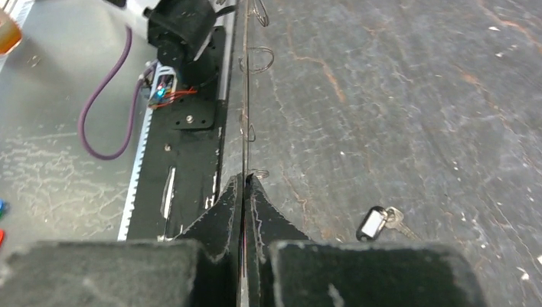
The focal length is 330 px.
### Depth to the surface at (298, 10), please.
55.3 centimeters, roughly.

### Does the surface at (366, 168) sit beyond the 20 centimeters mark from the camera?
Yes.

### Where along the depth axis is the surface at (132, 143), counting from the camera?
48.5 centimeters.

